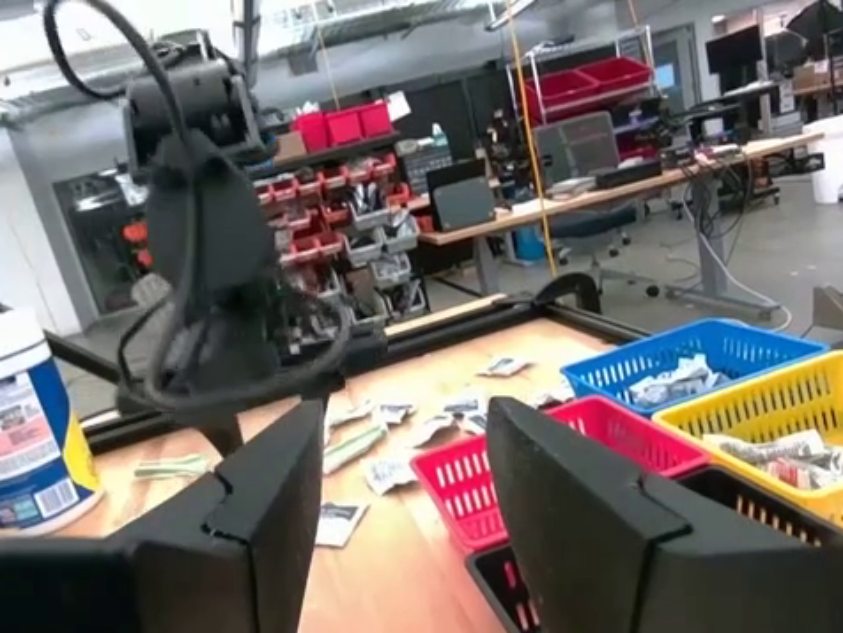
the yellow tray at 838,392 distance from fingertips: 0.430 m
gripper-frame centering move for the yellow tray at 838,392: right by 0.325 m / down by 0.125 m
